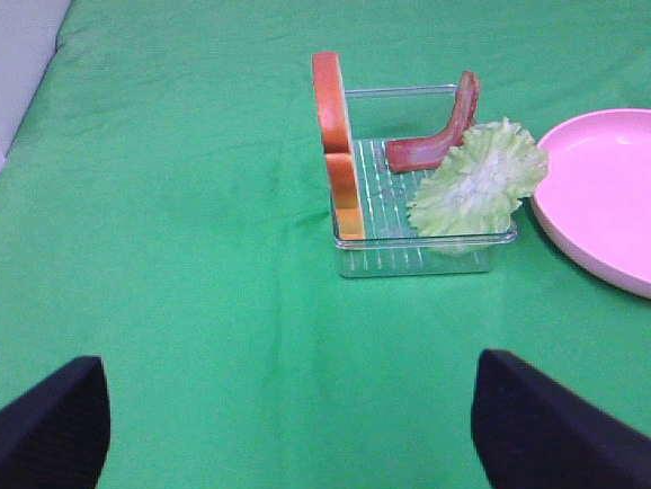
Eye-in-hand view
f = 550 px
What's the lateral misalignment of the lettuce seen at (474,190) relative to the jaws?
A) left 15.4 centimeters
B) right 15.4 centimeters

B

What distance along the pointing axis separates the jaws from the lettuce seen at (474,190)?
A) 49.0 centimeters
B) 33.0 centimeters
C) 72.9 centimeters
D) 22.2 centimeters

B

